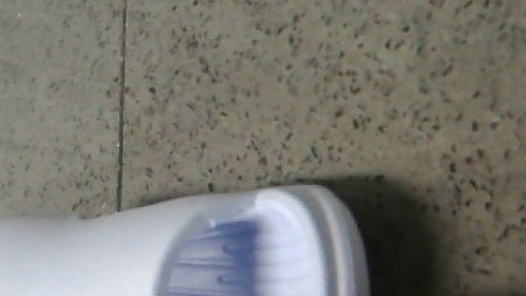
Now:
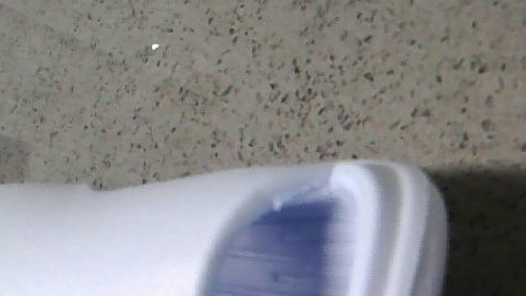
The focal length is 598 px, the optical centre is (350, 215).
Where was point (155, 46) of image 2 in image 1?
out of view
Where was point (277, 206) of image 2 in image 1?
moved
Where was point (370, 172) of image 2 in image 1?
moved
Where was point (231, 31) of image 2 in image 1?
out of view
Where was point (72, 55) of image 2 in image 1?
out of view
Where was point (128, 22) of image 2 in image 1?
out of view
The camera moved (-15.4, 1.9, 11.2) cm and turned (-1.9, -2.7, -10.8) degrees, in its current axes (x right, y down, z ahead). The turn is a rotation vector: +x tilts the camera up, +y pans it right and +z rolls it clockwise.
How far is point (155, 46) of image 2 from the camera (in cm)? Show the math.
In image 1: out of view, so can't triangulate
Depth by eye: about 25.9 cm
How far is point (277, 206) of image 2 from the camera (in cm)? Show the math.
In image 1: it moved, so can't triangulate
Depth by eye: about 14.8 cm
